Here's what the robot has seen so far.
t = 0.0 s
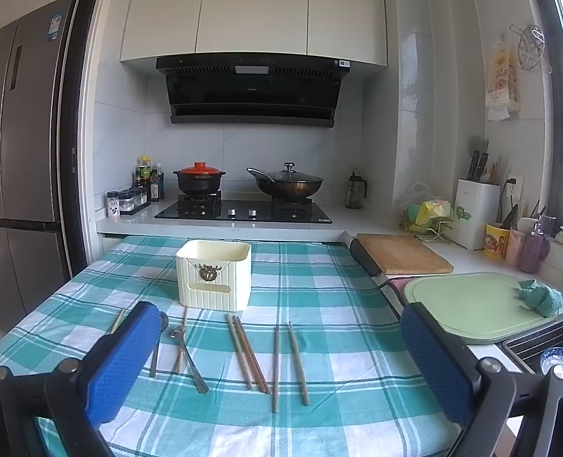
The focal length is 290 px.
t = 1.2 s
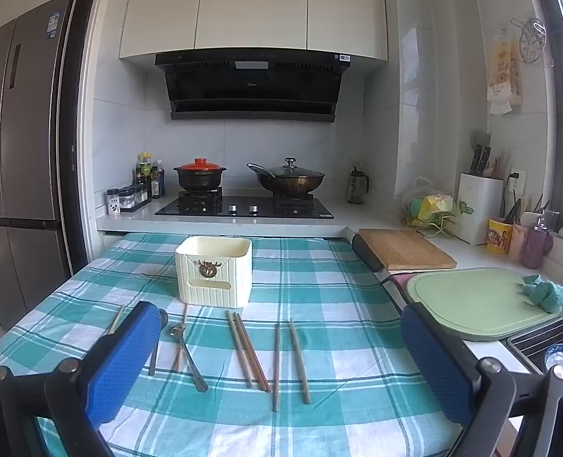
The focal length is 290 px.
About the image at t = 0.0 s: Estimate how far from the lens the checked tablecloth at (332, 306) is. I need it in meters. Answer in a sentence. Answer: It's 0.671 m away.
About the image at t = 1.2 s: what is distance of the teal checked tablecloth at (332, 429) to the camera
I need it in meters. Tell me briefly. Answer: 0.323 m from the camera.
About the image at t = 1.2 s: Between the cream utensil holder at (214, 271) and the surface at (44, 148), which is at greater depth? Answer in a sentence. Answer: The surface at (44, 148) is the farther one.
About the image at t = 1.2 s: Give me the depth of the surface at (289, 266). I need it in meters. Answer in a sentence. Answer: The depth is 0.864 m.
